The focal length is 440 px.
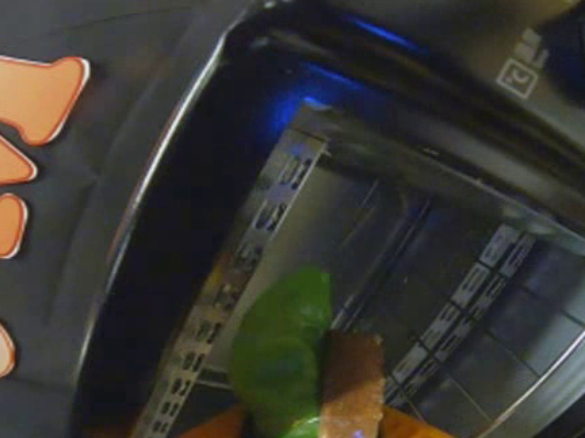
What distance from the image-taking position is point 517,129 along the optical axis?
0.225 ft

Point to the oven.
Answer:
(462, 200)

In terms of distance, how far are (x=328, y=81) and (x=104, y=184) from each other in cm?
44.3

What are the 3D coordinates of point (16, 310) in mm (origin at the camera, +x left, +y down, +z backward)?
(375, 131, -506)

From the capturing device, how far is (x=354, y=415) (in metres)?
0.096

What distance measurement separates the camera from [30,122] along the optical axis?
40.8cm

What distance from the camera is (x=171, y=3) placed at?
39.2 cm

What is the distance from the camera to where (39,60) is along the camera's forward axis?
0.384 m

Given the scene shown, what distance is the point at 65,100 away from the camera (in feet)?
1.343

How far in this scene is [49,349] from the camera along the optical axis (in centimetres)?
54.2

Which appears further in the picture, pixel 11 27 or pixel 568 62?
pixel 11 27

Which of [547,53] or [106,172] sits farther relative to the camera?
[106,172]

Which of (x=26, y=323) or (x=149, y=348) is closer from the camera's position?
(x=149, y=348)

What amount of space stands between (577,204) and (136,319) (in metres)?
0.101

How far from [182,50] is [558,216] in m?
0.419

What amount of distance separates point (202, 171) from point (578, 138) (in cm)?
7.0

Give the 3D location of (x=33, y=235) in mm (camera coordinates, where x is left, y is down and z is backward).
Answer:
(310, 16, -467)

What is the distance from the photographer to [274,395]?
10.3 cm
